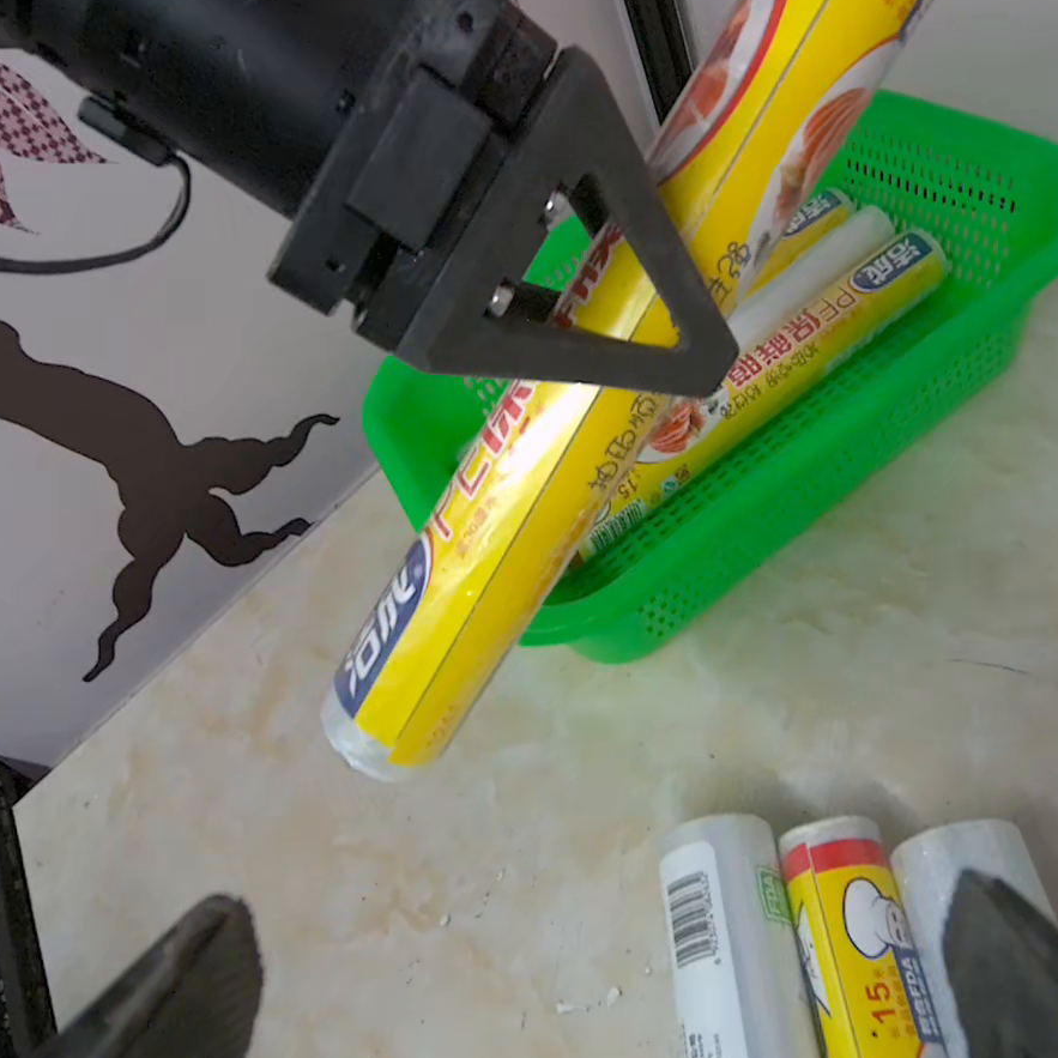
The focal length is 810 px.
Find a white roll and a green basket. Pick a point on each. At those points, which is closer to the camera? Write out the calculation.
White roll: at (750, 1046), depth: about 26.7 cm
Green basket: at (966, 177), depth: about 46.2 cm
Depths: 26.7 < 46.2
Answer: white roll
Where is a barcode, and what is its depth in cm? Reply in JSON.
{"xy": [685, 896], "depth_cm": 30.5}
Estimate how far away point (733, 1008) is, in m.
0.275
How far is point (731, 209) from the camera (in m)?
0.192
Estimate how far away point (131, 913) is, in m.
0.439
